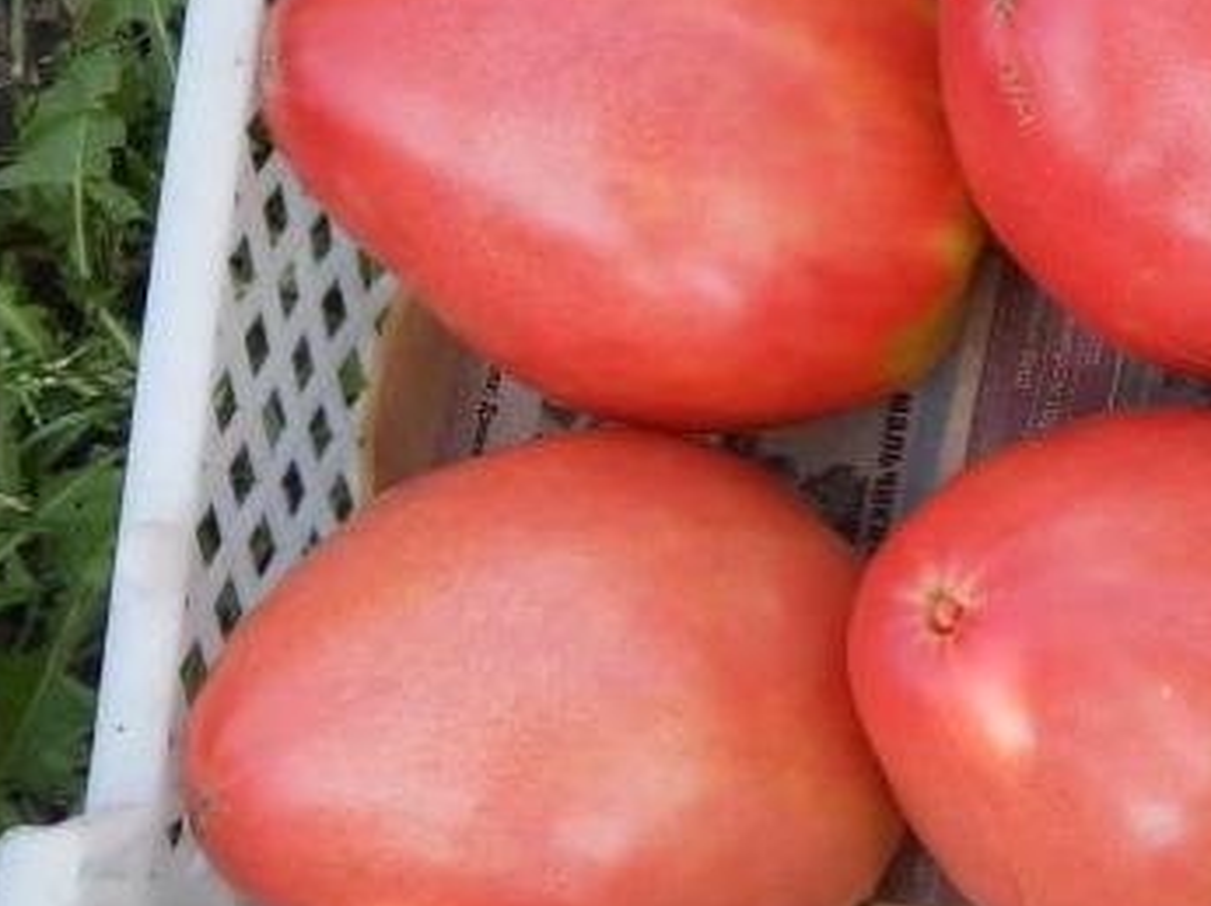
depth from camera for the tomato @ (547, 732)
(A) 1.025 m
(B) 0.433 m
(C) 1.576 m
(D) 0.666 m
(D) 0.666 m
